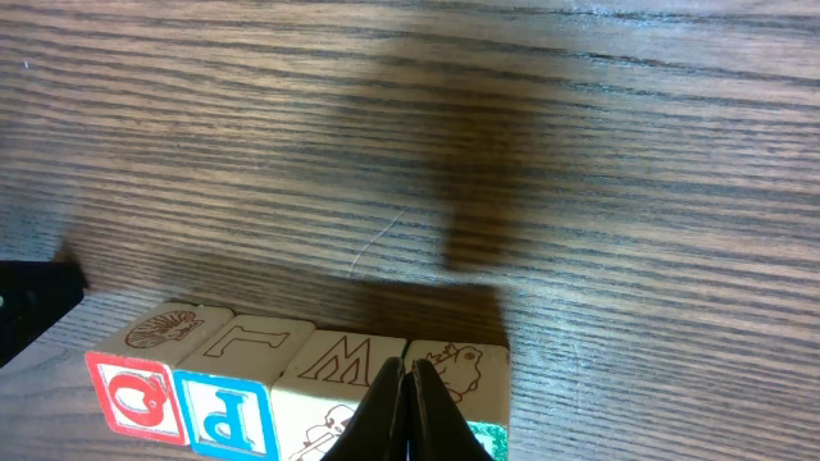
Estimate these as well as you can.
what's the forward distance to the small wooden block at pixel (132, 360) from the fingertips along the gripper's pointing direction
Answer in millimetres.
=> 17 millimetres
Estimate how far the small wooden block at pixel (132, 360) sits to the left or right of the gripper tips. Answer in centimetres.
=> 7.7 centimetres left
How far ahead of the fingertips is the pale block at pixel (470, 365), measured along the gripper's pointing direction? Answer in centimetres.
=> 1.6 centimetres
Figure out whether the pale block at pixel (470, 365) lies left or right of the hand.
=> right
